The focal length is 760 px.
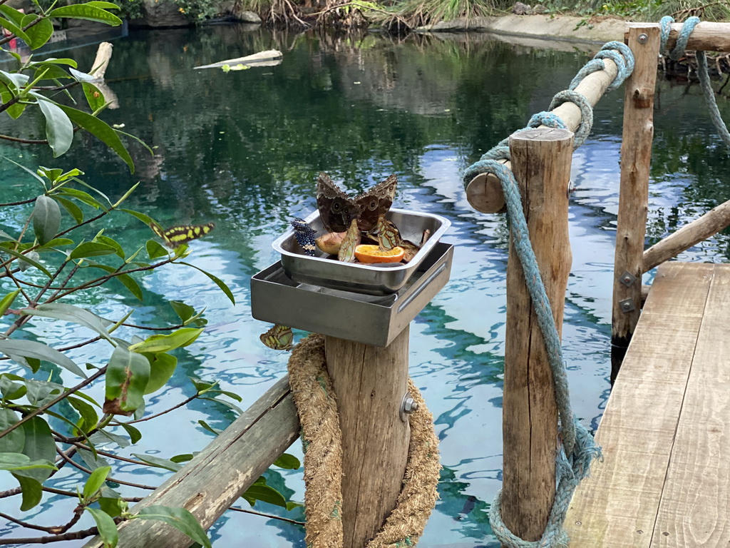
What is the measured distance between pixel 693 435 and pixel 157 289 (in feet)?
10.8

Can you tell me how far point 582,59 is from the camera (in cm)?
1102

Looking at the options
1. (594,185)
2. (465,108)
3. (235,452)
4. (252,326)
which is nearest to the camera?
(235,452)

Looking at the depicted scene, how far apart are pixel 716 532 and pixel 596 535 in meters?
0.26

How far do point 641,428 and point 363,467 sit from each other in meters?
1.12

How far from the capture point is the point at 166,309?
14.1 feet

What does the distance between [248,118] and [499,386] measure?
19.6 feet

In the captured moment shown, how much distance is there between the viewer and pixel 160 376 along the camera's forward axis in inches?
35.1

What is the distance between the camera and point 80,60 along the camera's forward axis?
13.4 meters

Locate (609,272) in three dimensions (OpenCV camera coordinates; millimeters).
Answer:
(1475, -6, 4551)

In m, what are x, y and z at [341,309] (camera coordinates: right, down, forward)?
(-0.04, 0.06, 1.22)

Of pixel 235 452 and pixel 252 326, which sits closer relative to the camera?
pixel 235 452

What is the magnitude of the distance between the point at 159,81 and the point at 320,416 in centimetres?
1076

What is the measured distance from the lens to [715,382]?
7.88ft

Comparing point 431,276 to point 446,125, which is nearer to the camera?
point 431,276

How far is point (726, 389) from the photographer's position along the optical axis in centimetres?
234

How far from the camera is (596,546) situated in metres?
1.72

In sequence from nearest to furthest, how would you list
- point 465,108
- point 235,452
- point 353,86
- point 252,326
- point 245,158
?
point 235,452, point 252,326, point 245,158, point 465,108, point 353,86

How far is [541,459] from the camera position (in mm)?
1665

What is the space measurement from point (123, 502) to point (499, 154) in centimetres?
95

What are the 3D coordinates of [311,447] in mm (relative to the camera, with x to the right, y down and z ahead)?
(-91, 299, 1302)

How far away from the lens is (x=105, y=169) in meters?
6.98

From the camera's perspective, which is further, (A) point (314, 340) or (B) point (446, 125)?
(B) point (446, 125)
